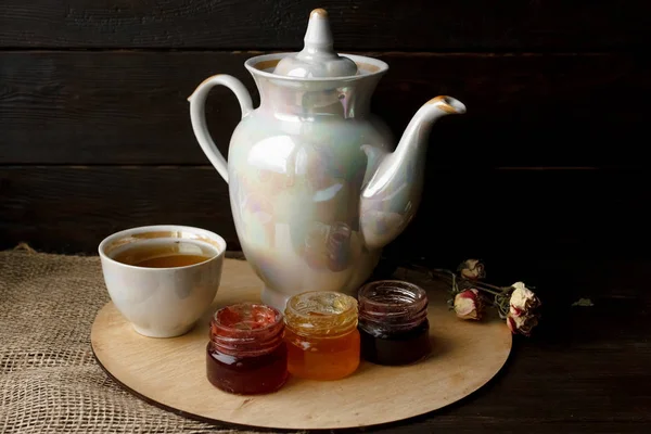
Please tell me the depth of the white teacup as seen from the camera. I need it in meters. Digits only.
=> 0.917
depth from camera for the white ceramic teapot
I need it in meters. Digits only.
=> 0.925
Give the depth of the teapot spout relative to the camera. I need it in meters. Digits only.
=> 0.932
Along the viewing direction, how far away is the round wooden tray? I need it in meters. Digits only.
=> 0.880
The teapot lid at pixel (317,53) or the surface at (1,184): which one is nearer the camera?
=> teapot lid at pixel (317,53)
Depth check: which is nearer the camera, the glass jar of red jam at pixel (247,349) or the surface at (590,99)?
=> glass jar of red jam at pixel (247,349)
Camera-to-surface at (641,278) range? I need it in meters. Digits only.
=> 1.104
